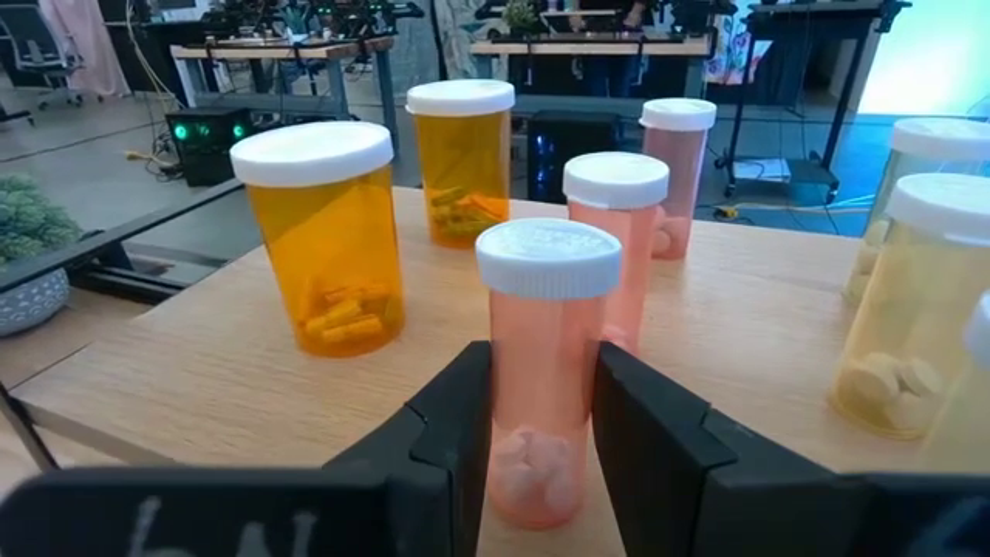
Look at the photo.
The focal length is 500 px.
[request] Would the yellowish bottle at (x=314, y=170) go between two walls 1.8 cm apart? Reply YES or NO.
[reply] NO.
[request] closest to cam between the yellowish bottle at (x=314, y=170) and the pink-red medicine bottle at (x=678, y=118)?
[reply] yellowish bottle
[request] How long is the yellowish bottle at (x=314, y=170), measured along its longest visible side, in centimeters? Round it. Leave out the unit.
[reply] 8
